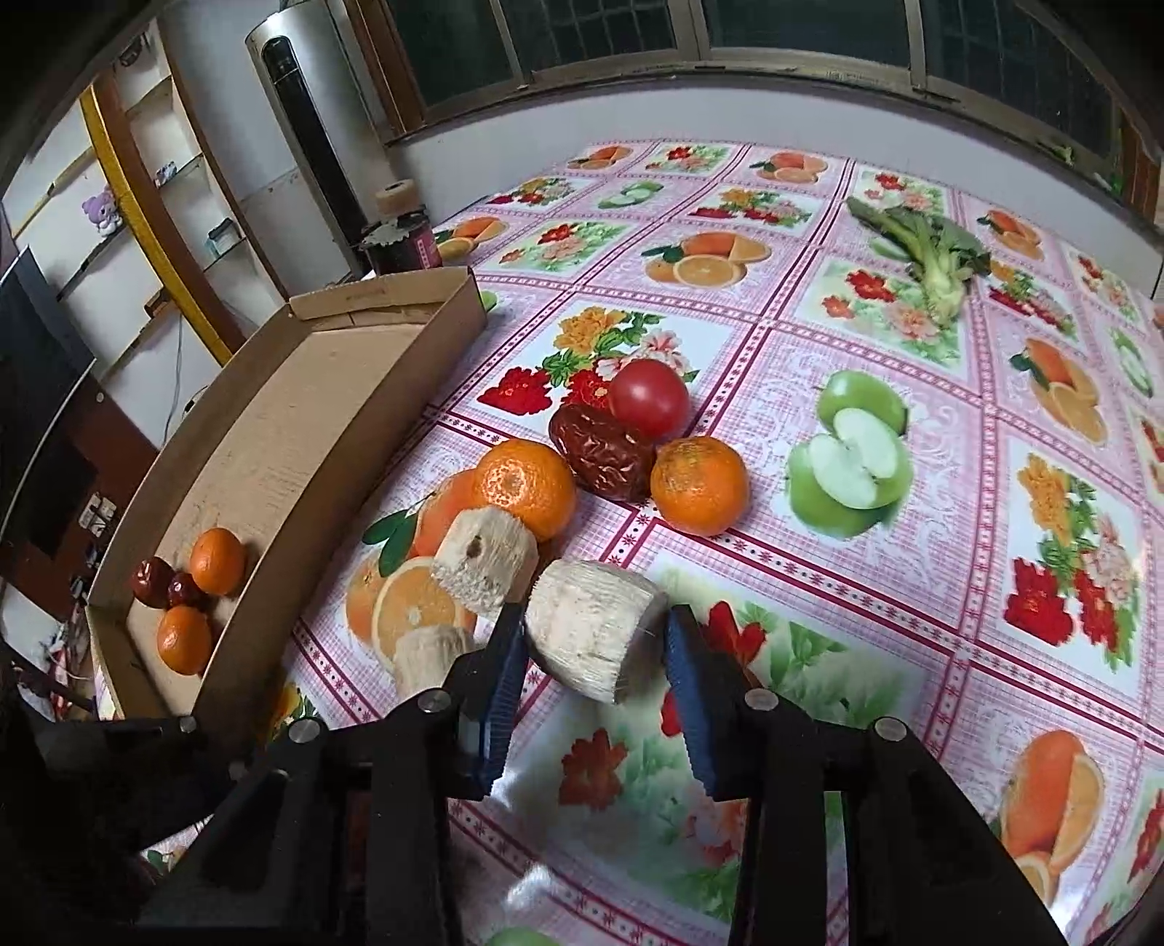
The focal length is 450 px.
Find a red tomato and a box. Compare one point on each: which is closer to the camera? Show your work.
Red tomato: pixel (648, 395), depth ≈ 15.9 cm
Box: pixel (297, 428), depth ≈ 23.3 cm
Compare the depths: 15.9 < 23.3
Closer: red tomato
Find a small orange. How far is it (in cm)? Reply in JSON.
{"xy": [216, 557], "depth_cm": 15.6}
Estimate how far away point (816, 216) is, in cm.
28.1
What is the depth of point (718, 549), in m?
0.145
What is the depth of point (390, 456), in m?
0.202
